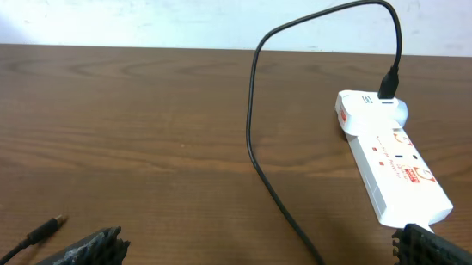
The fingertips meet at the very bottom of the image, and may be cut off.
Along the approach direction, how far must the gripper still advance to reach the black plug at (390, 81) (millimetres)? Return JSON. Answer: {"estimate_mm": 233}
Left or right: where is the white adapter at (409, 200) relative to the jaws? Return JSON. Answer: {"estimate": "right"}
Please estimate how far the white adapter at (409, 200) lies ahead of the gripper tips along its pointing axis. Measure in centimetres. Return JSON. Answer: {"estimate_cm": 12.6}
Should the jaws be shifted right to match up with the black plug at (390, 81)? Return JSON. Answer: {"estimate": true}
